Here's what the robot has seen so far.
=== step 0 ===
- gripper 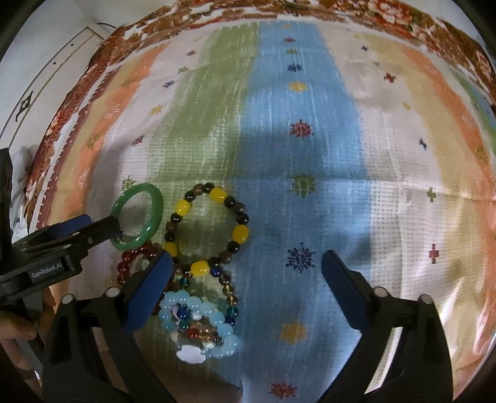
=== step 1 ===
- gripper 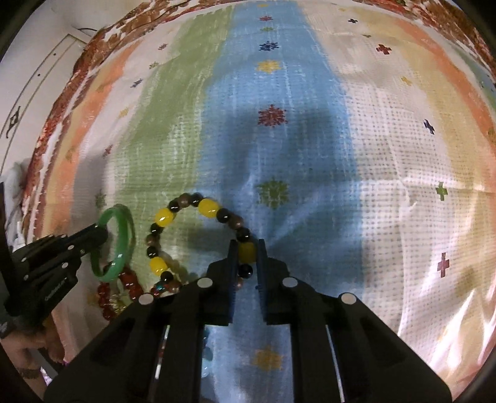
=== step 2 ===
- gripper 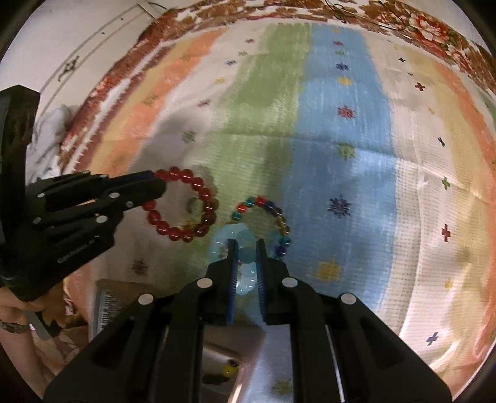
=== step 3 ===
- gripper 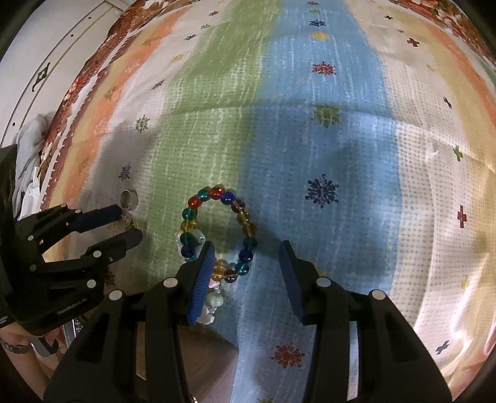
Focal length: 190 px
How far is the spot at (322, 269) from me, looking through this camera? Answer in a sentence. From the viewpoint of this photo, the spot at (322, 269) is 10.8 cm away.
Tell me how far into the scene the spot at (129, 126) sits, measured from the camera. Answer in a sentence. The camera's distance to the spot at (129, 126) comes out to 18.9 cm.
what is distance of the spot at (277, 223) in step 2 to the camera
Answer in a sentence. The photo places the spot at (277, 223) in step 2 at a depth of 17.0 cm.
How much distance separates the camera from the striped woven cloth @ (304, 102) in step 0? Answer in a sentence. The striped woven cloth @ (304, 102) in step 0 sits 17.9 cm from the camera.
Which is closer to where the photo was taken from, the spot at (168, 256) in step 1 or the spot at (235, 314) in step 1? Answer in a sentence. Measured from the camera, the closer of the spot at (168, 256) in step 1 and the spot at (235, 314) in step 1 is the spot at (235, 314) in step 1.
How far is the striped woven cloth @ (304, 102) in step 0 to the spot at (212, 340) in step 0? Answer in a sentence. The spot at (212, 340) in step 0 lies at a distance from the striped woven cloth @ (304, 102) in step 0 of about 24.2 cm.
